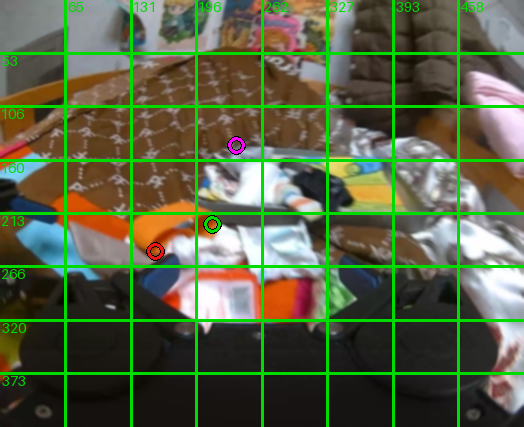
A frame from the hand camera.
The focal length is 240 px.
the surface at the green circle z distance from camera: 30.2 centimetres
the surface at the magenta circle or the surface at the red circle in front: The surface at the red circle
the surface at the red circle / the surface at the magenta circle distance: 44.4 centimetres
